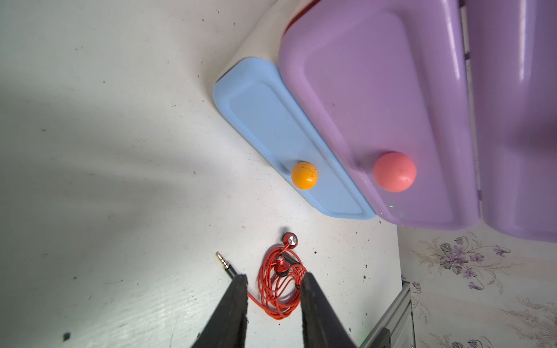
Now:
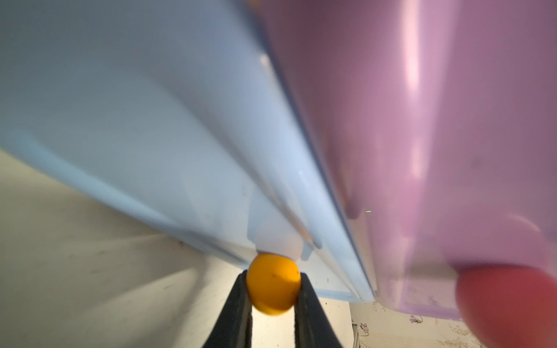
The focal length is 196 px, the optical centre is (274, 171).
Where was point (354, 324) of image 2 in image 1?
[406, 281]
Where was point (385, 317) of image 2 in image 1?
[440, 280]
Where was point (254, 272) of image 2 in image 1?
[304, 169]
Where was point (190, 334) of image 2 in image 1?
[277, 198]
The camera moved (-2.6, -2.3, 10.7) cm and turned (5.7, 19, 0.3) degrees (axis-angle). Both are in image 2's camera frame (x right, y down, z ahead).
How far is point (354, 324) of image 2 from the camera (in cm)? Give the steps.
Match in image 1: (406, 281)
Lens distortion: small, but non-square pixels can throw off triangulation
Depth ≈ 51.5 cm
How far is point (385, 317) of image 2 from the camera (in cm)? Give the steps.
Match in image 1: (440, 280)
Lens distortion: small, but non-square pixels can throw off triangulation
Depth ≈ 49.1 cm
